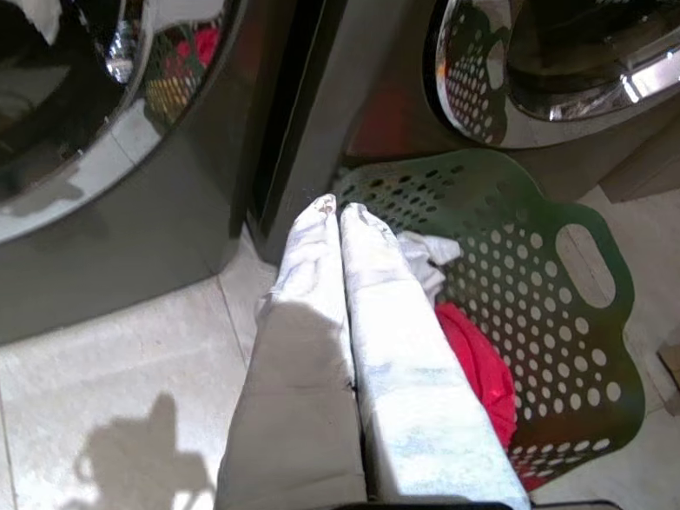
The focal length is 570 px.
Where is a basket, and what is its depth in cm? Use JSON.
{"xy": [538, 288], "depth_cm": 69.0}
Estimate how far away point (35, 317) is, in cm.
73.0
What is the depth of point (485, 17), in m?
0.463
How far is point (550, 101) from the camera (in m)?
0.639
